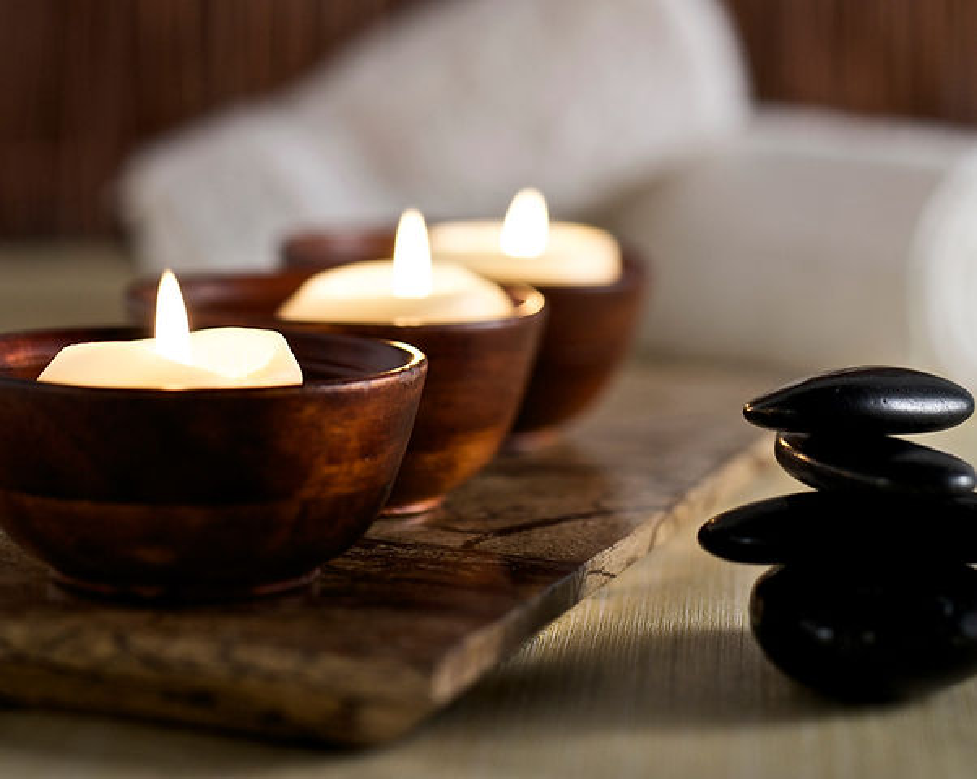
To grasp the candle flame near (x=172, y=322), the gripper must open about 0.6 cm.
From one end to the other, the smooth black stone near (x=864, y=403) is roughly 4.4 cm.
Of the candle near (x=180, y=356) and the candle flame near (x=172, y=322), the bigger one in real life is the candle.
